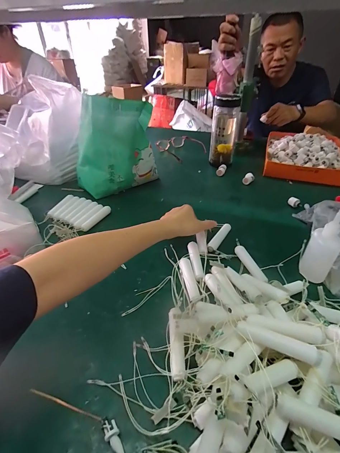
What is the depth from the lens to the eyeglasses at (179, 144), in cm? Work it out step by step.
Edge pixels: (160, 152), (202, 142)
Physical size across the view ~ 16.0 cm
Apparent size = sqrt((202 - 160)**2 + (152 - 142)**2) = 43 px
Focal length ~ 240 px
Distance = focal length * physical size / apparent size = 240 * 16.0 / 43 = 89.3 cm
